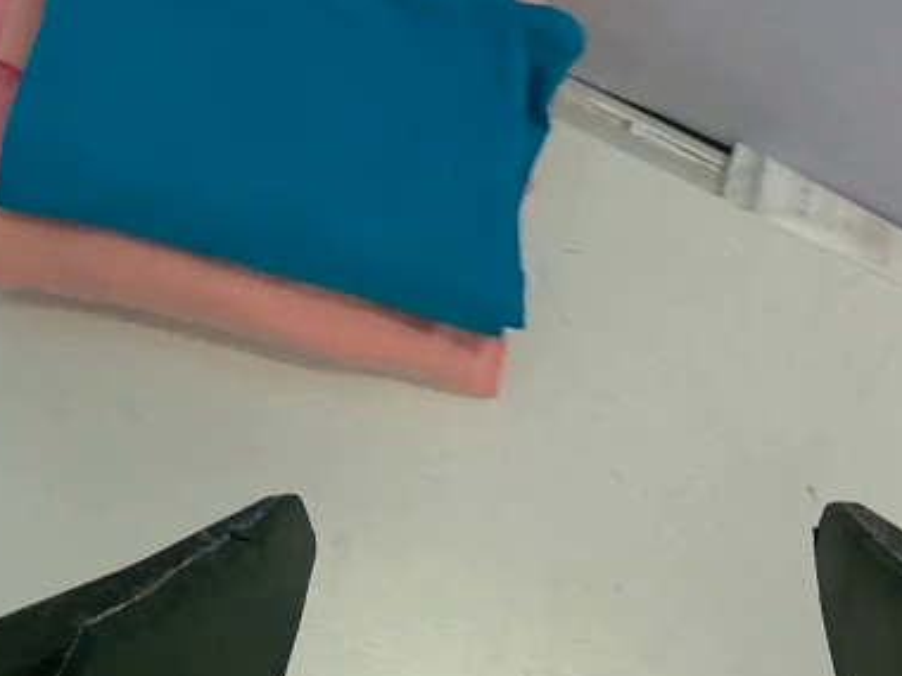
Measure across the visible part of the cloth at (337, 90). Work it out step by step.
Actual size ≈ 22.4 cm
Opposite edges: (46, 14), (540, 143)
Size in pixels = √((540 − 46)² + (143 − 14)²) = 511 px
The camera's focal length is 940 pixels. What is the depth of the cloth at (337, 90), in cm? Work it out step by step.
Distance = focal length × actual size / size in pixels = 940 × 22.4 / 511 = 41.2 cm
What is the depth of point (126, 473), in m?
0.400
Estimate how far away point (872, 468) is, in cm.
57.0
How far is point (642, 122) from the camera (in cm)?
60.1
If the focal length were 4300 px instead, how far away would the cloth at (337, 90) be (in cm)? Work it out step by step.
Distance = focal length × actual size / size in pixels = 4300 × 22.4 / 511 = 188.5 cm
